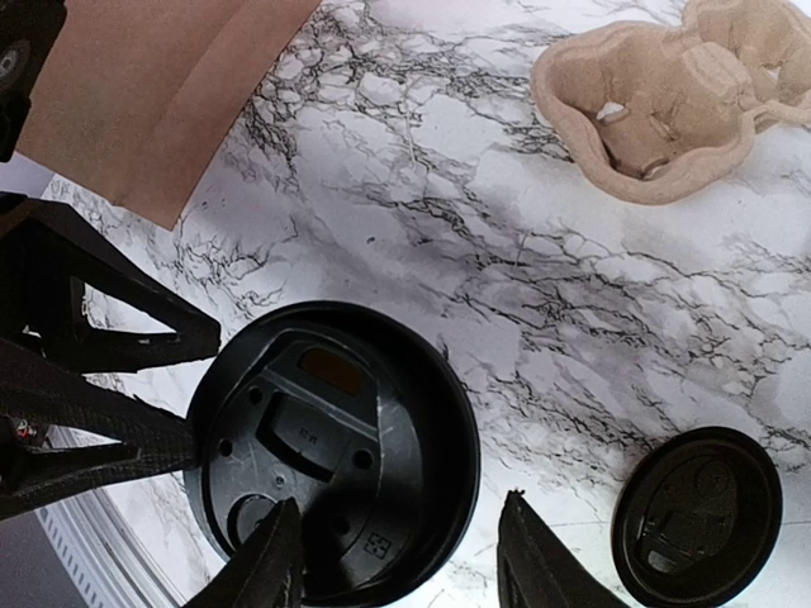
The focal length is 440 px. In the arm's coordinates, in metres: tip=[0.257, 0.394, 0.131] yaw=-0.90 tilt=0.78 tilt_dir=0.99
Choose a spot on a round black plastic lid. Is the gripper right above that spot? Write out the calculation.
Round black plastic lid: pixel (700, 509)
Where the gripper would land: (400, 521)
Gap right in the image: about 0.117 m
Gap up in the image: about -0.031 m, after correcting for the viewing angle (in raw pixels, the point is above the landing spot)
Image right, in the arm's axes = (cos(yaw), sin(yaw)) = (cos(-0.90), sin(-0.90)) = (0.622, -0.783)
Image up, in the arm's axes = (-sin(yaw), cos(yaw)) = (0.783, 0.622)
Move = gap right * image right + gap up * image up = 0.117 * (0.622, -0.783) + (-0.031) * (0.783, 0.622) = (0.049, -0.111) m
New position = tip + move = (0.257, 0.394) + (0.049, -0.111) = (0.306, 0.283) m
Length of the move = sqrt(0.049^2 + (-0.111)^2) = 0.121 m
Lined up (within 0.02 m)? 0.121 >= 0.02, so no
